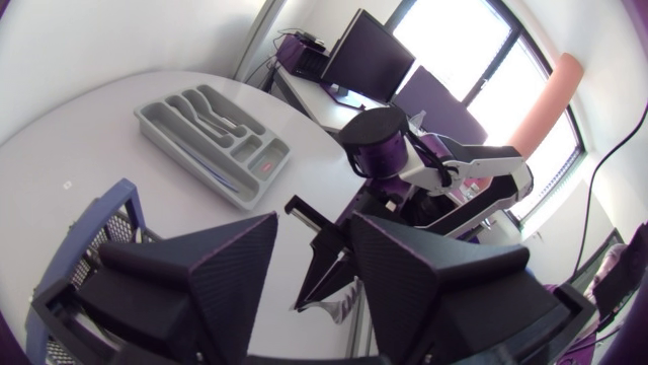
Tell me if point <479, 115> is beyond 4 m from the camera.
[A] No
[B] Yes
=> [A] No
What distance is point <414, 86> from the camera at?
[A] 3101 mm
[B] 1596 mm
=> [B] 1596 mm
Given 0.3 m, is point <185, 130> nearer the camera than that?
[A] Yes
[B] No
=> [B] No
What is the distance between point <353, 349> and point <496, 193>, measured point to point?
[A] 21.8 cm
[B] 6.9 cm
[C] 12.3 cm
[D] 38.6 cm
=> [D] 38.6 cm
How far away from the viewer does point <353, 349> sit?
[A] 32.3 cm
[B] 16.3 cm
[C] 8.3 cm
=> [A] 32.3 cm
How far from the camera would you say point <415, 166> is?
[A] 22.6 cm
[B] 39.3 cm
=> [A] 22.6 cm
